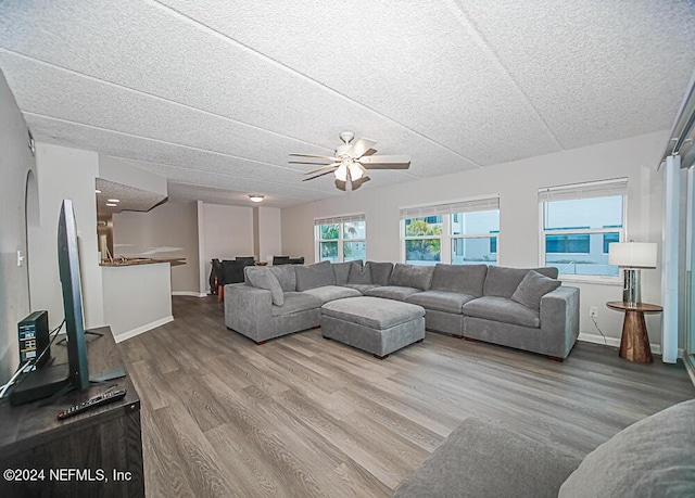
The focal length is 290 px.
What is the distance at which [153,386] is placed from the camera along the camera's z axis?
8.66 ft

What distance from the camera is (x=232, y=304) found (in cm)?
427

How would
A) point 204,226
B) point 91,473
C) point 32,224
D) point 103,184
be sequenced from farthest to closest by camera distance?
point 204,226 > point 103,184 > point 32,224 > point 91,473

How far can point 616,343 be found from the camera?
3424 mm

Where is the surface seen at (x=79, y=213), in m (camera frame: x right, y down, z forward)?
(-3.22, -0.43, 3.47)

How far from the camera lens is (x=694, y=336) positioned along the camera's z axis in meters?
2.79

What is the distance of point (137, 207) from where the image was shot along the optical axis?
6125mm

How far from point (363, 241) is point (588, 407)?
16.0 feet

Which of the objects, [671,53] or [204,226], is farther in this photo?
[204,226]

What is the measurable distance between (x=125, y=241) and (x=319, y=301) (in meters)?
6.30

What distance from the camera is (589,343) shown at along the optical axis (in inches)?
141

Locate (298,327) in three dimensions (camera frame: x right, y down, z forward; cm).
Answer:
(-72, 114, 422)

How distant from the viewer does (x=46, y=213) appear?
3238 millimetres

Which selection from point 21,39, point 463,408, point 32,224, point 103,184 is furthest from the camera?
point 103,184

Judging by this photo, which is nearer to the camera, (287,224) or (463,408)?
(463,408)

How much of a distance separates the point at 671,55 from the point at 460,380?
278 centimetres

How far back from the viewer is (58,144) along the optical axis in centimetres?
326

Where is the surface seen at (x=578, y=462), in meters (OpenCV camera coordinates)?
(0.81, 0.75, 1.01)

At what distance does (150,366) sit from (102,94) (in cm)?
261

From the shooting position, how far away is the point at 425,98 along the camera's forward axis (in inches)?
90.4

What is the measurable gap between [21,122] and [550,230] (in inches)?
227

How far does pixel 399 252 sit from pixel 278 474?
14.8ft
